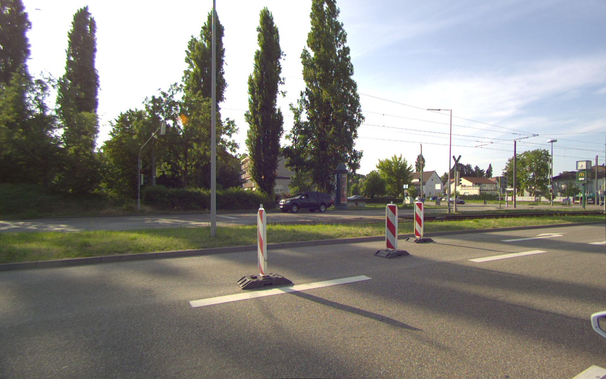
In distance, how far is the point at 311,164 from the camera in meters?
40.6

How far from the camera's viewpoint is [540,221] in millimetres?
14543

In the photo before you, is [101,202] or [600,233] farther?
[101,202]

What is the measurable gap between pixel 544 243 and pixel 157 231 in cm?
1136

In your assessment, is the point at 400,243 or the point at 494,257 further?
the point at 400,243

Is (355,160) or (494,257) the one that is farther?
(355,160)

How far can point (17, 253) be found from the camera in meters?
6.12

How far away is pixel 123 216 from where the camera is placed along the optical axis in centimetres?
1909

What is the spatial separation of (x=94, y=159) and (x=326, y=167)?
1053 inches

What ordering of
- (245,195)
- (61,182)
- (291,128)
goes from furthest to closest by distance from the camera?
(291,128) > (245,195) > (61,182)

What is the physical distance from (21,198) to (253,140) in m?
26.5

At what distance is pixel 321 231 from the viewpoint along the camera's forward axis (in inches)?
374

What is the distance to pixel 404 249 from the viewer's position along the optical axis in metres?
7.51

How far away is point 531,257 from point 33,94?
3091 centimetres

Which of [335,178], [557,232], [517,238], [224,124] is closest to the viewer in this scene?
[517,238]

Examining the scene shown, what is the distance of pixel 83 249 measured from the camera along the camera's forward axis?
6.51m

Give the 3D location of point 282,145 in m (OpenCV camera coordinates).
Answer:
(-2.99, -5.94, 41.50)

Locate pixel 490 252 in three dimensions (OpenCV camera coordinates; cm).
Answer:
(451, 142, 755)

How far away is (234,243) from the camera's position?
7.73 meters

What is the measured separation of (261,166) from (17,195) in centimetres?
2735

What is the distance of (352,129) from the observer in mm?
42826

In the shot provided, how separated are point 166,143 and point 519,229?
23.5m

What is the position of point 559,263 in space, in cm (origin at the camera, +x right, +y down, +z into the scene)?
(531, 144, 650)
